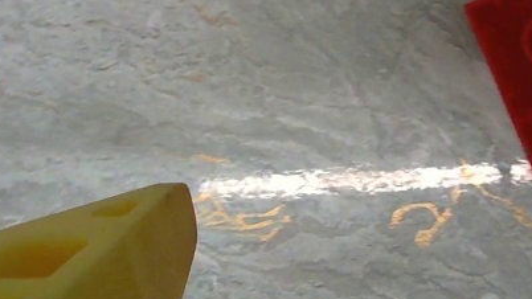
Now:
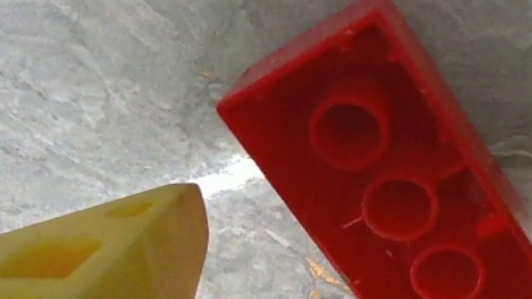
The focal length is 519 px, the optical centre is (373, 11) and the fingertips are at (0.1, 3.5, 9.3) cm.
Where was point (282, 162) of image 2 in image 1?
[497, 50]
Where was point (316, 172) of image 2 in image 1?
[519, 64]
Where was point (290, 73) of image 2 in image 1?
out of view
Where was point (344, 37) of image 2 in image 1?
out of view
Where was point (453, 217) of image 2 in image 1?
out of view
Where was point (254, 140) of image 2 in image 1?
[485, 34]
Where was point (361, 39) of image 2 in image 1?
out of view
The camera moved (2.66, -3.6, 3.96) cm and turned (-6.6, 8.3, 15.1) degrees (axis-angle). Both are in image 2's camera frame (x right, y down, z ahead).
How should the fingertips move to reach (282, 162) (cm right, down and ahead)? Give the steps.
Same point in image 1: (497, 50)
Lens distortion: small
Corrected for the turn = (497, 50) rotated by (6.6, -8.3, -15.1) degrees = (418, -33)
Disparity in y = -33 − 162 = -195 px
Pixels from centre = -33 − 11 = -44 px
Depth = (focal length × move down − pixels from centre × move ahead) ÷ disparity = (519 × (-3.6) − (-44) × 3.96) ÷ (-195) = (-1868.4 − (-174.24)) ÷ (-195) = -1694.16 ÷ (-195) = 8.7 cm
Right of the camera = (x − centre x) × depth ÷ focal length = (282 − 373) × 8.7 ÷ 519 = -1.5 cm
Down from the camera = (y − centre y) × depth ÷ focal length = (162 − 11) × 8.7 ÷ 519 = 2.5 cm
From the fingertips = (right, down, depth) − fingertips = (-1.5, 2.5, 8.7) − (0.1, 3.5, 9.3) = (-1.6, -1.0, -0.6) cm
Between the fingers? maybe
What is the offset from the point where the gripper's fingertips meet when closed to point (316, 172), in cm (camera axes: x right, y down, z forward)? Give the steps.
Same point in image 1: (519, 64)
Lens distortion: small
Corrected for the turn = (519, 64) rotated by (6.6, -8.3, -15.1) degrees = (442, -25)
Disparity in y = -25 − 172 = -197 px
Pixels from centre = -25 − 11 = -36 px
Depth = (focal length × move down − pixels from centre × move ahead) ÷ disparity = (519 × (-3.6) − (-36) × 3.96) ÷ (-197) = (-1868.4 − (-142.56)) ÷ (-197) = -1725.84 ÷ (-197) = 8.8 cm
Right of the camera = (x − centre x) × depth ÷ focal length = (316 − 373) × 8.8 ÷ 519 = -1.0 cm
Down from the camera = (y − centre y) × depth ÷ focal length = (172 − 11) × 8.8 ÷ 519 = 2.7 cm
From the fingertips = (right, down, depth) − fingertips = (-1.0, 2.7, 8.8) − (0.1, 3.5, 9.3) = (-1.1, -0.8, -0.5) cm
Between the fingers? yes
